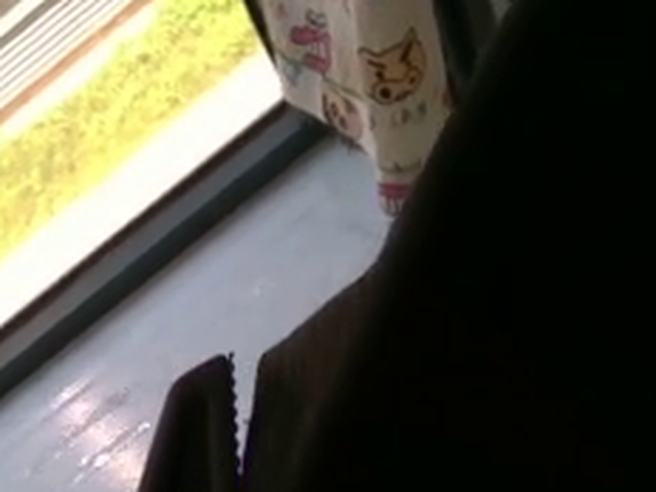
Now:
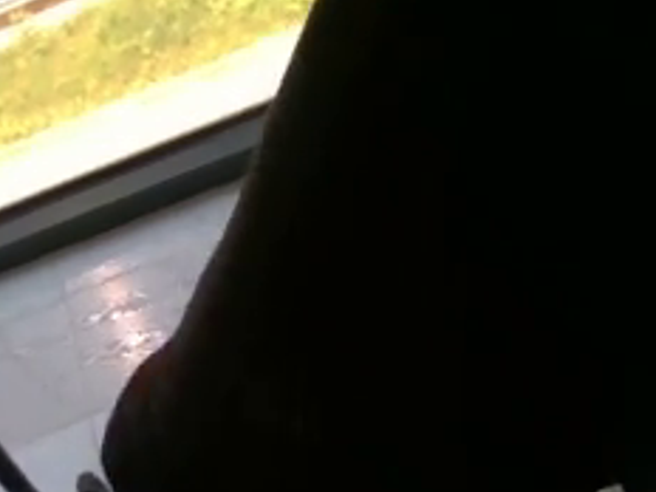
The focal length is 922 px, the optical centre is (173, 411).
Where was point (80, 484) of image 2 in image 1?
out of view
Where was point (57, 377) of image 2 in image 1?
out of view
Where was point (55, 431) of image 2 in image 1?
out of view
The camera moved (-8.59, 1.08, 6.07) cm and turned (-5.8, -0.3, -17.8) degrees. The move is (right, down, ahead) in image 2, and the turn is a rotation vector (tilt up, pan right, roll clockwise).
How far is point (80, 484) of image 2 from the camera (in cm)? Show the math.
Match in image 1: out of view, so can't triangulate
Depth ~ 111.6 cm
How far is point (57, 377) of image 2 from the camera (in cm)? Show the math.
Match in image 1: out of view, so can't triangulate
Depth ~ 124.1 cm
